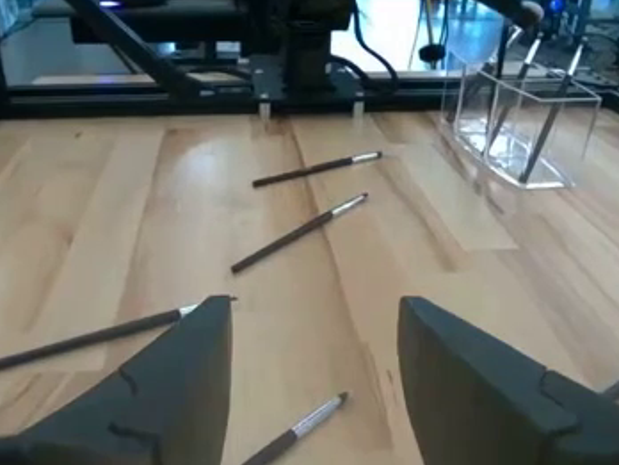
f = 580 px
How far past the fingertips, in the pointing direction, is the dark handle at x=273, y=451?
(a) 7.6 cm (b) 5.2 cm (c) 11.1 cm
c
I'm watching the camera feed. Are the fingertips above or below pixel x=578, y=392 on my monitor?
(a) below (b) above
b
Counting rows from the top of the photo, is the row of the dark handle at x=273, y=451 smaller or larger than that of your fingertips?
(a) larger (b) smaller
a
